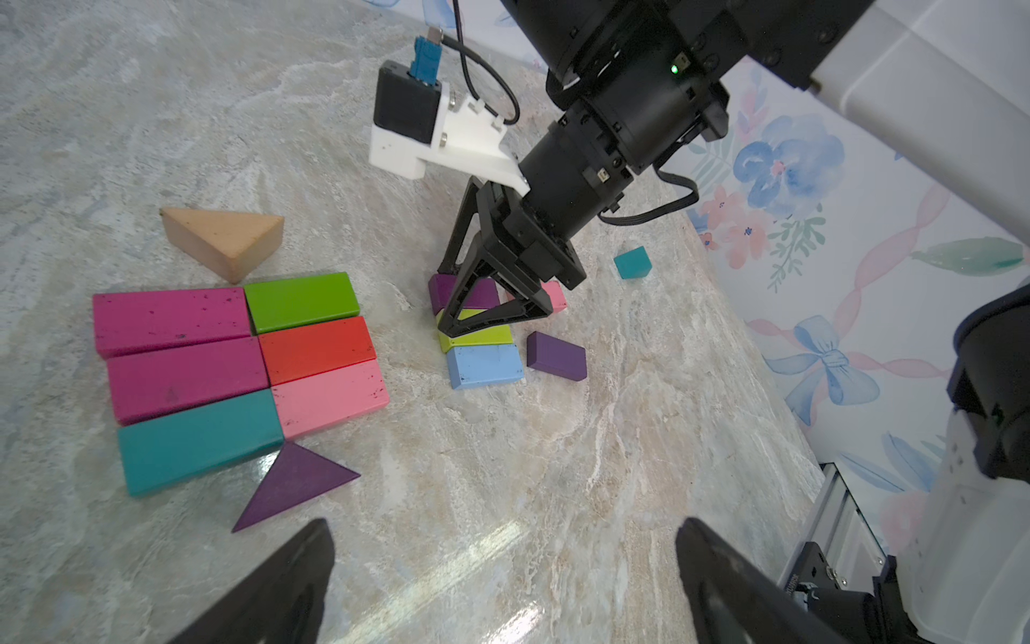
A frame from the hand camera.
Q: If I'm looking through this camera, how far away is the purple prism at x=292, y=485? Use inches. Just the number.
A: 6.9
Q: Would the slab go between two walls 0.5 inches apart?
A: no
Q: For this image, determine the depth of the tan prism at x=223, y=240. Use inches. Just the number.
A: 7.9
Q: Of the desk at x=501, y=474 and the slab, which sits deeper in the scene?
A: desk
